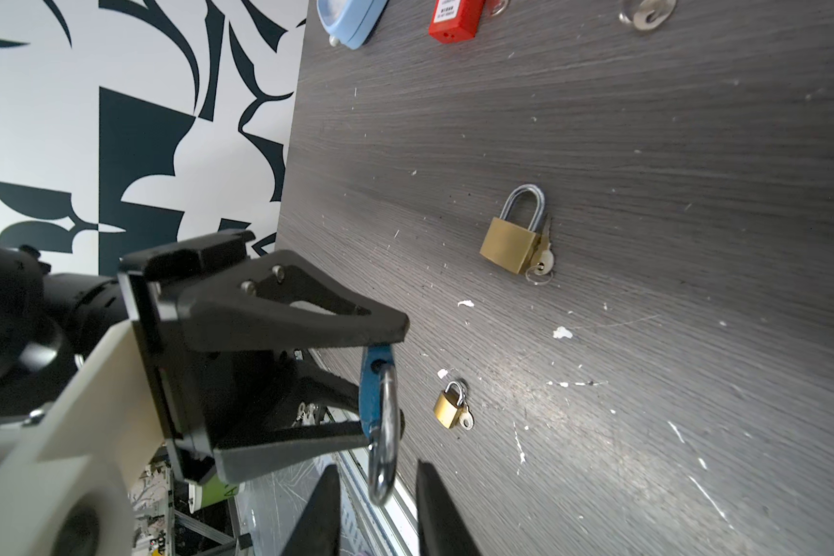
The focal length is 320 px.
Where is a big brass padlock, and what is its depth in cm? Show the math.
Pixel: (512, 243)
Edges: (497, 217), (540, 235)
Size in pixels = sqrt((540 - 497)^2 + (235 - 217)^2) = 47 px
True size ≈ 3.2 cm
Distance = focal length * true size / size in pixels = 320 * 3.2 / 47 = 21.8 cm
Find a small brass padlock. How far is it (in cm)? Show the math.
Pixel: (447, 410)
Edges: (441, 423), (460, 381)
Size in pixels = sqrt((460 - 441)^2 + (423 - 381)^2) = 46 px
True size ≈ 3.6 cm
Distance = focal length * true size / size in pixels = 320 * 3.6 / 46 = 25.0 cm
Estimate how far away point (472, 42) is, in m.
0.261
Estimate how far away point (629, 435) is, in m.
0.167
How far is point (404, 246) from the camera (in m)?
0.325
